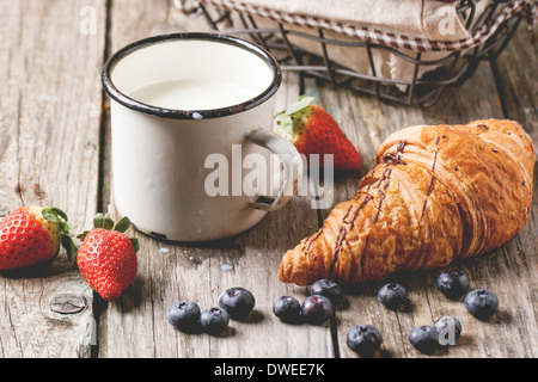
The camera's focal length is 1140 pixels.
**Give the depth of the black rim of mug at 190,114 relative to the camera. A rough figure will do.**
49 centimetres.

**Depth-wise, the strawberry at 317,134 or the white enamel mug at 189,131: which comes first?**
The white enamel mug.

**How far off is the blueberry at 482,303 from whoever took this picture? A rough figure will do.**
49 centimetres.

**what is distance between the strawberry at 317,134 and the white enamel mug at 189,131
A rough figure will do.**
9 centimetres.

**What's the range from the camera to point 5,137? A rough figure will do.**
60 centimetres.

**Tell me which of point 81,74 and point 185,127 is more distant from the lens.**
Point 81,74.

